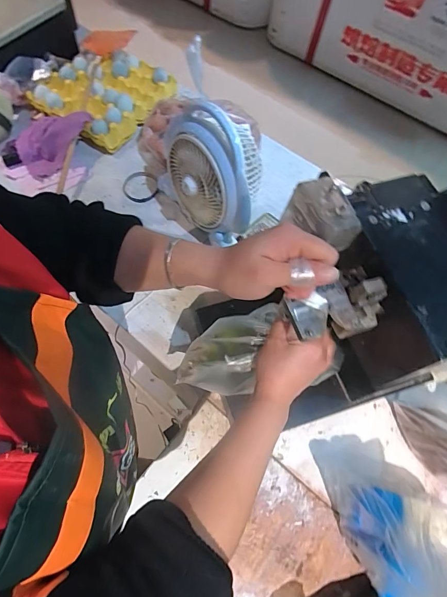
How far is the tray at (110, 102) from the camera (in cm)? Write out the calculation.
Edges: (87, 141), (163, 69)
Actual span ~ 27.5 cm
Span in the image = sqrt((163 - 87)**2 + (141 - 69)**2) = 105 px
Focal length ~ 360 px
Distance from the camera = focal length * actual span / span in the image = 360 * 27.5 / 105 = 94.3 cm
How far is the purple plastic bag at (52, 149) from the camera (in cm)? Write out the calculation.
Edges: (76, 111), (35, 179)
Actual span ~ 19.5 cm
Span in the image = sqrt((76 - 35)**2 + (179 - 111)**2) = 79 px
Distance from the camera = focal length * actual span / span in the image = 360 * 19.5 / 79 = 88.9 cm
